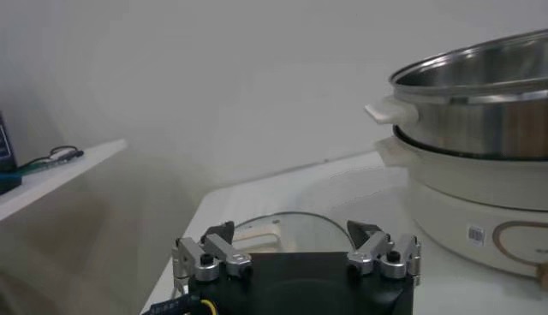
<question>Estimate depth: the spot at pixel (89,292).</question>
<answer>around 93.8 centimetres</answer>
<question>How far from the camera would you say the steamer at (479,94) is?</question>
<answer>around 24.9 centimetres</answer>
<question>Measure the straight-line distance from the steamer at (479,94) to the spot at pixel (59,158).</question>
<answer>around 67.9 centimetres</answer>
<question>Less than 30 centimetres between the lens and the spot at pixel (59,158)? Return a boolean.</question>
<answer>false</answer>
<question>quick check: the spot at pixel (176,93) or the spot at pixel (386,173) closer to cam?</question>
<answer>the spot at pixel (386,173)</answer>
